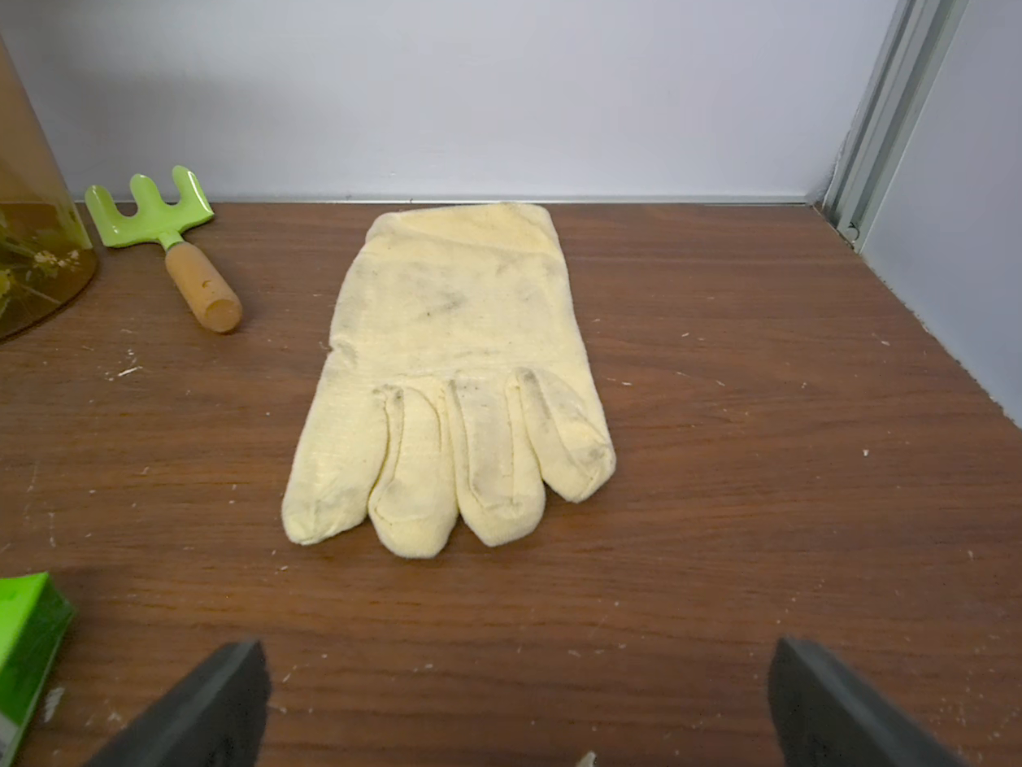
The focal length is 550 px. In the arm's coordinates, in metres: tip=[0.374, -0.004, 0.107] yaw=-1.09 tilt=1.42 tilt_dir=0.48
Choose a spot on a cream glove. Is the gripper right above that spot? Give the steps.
Cream glove: pixel (450, 381)
Going straight down, the gripper lands: below the image
Error right in the image ≈ -0.028 m
Error up in the image ≈ 0.169 m
Image right, in the arm's axes = (cos(yaw), sin(yaw)) = (cos(-1.09), sin(-1.09)) = (0.462, -0.887)
Image up, in the arm's axes = (-sin(yaw), cos(yaw)) = (0.887, 0.462)
Move = error right · image right + error up · image up = -0.028 · (0.462, -0.887) + 0.169 · (0.887, 0.462) = (0.137, 0.103) m
New position = tip + move = (0.374, -0.004) + (0.137, 0.103) = (0.511, 0.099) m
Distance to move = √(0.137² + 0.103²) = 0.171 m
Lined up (within 0.02 m)? 0.171 ≥ 0.02, so no
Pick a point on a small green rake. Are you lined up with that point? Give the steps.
Small green rake: pixel (171, 246)
Going straight down, the gripper lands: below the image
Error right in the image ≈ -0.229 m
Error up in the image ≈ 0.301 m
Image right, in the arm's axes = (cos(yaw), sin(yaw)) = (cos(-1.09), sin(-1.09)) = (0.462, -0.887)
Image up, in the arm's axes = (-sin(yaw), cos(yaw)) = (0.887, 0.462)
Move = error right · image right + error up · image up = -0.229 · (0.462, -0.887) + 0.301 · (0.887, 0.462) = (0.161, 0.342) m
New position = tip + move = (0.374, -0.004) + (0.161, 0.342) = (0.535, 0.338) m
Distance to move = √(0.161² + 0.342²) = 0.378 m
Lined up (within 0.02 m)? 0.378 ≥ 0.02, so no
